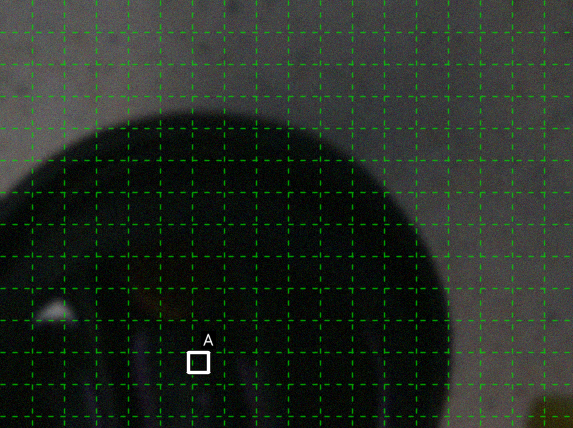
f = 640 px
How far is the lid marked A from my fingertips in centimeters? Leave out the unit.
1.2
